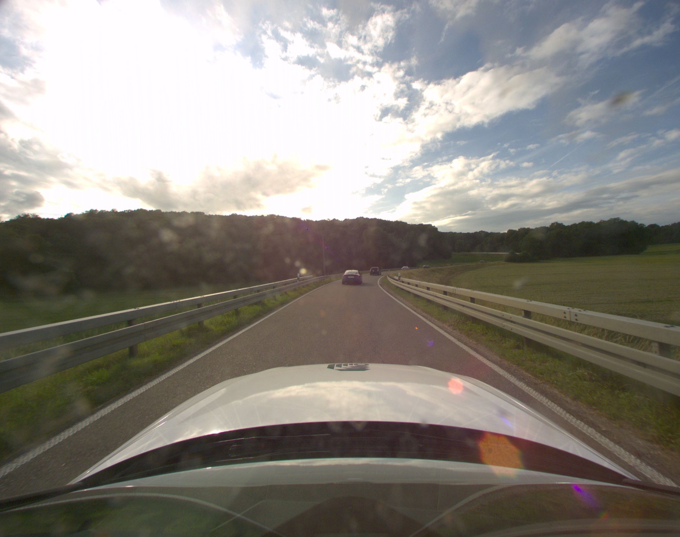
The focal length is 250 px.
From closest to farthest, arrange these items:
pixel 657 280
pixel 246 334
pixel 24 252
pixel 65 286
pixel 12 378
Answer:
pixel 12 378 → pixel 246 334 → pixel 657 280 → pixel 24 252 → pixel 65 286

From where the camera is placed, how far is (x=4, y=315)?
133 feet

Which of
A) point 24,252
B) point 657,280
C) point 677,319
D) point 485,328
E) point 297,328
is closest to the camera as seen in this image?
point 485,328

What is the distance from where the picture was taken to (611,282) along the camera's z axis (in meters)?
49.6

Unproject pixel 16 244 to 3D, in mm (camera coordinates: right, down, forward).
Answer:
(-93676, -6292, 72511)

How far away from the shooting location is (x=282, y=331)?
268 inches

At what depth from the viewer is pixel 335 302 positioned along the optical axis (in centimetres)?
1207

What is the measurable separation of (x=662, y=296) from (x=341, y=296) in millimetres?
48998

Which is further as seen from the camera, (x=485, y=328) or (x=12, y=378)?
(x=485, y=328)

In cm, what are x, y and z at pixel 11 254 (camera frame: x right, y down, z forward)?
(-9399, -339, 7185)

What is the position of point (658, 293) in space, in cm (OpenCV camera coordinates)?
(4581, 384, 3721)

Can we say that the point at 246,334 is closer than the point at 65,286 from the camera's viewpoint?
Yes

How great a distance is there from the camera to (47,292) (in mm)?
75203

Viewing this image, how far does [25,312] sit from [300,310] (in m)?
62.8

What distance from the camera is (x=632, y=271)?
230 ft

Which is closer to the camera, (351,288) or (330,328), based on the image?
(330,328)

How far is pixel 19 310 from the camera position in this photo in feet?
148

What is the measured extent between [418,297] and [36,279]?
11244 cm

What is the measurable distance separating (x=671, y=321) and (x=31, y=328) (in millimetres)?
68031

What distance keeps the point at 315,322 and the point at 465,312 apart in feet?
13.9

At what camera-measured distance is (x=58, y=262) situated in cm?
7974

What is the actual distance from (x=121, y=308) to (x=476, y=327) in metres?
58.7

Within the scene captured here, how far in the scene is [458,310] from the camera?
6735mm
